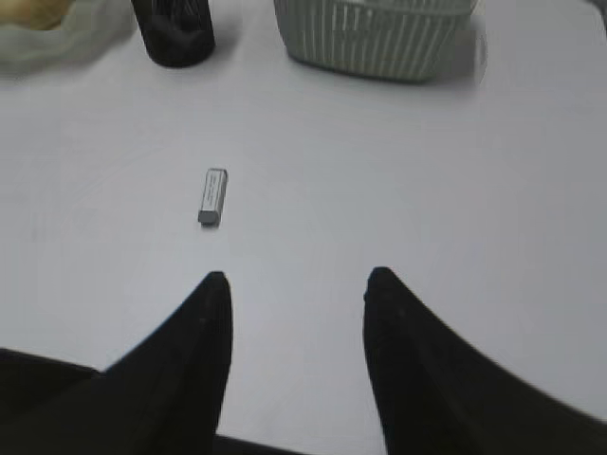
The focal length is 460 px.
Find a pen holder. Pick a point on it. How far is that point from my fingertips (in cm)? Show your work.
Where the fingertips would meet: pixel (300, 307), depth ≈ 12.1 cm
Pen holder: pixel (174, 29), depth ≈ 46.6 cm
Ahead = object depth - fingertip depth = 46.6 - 12.1 = 34.5 cm
Right of the fingertips ≈ -12.9 cm
Down from the fingertips ≈ -20.5 cm
Distance = sqrt(ahead^2 + right^2 + down^2) = sqrt(34.5^2 + (-12.9)^2 + (-20.5)^2) = 42.2 cm
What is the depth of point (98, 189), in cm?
40.8
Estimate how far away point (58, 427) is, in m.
0.06
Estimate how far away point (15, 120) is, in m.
0.45
